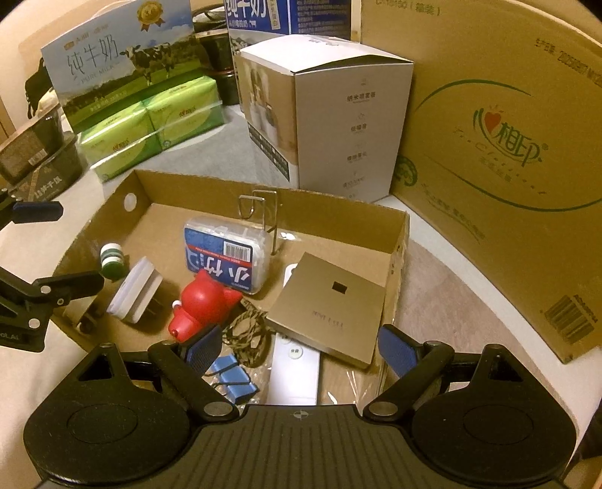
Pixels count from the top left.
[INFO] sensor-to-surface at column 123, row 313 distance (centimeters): 20.6
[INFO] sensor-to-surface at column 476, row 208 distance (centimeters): 23.6
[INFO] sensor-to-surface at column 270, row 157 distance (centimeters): 28.1
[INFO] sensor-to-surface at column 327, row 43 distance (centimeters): 20.4
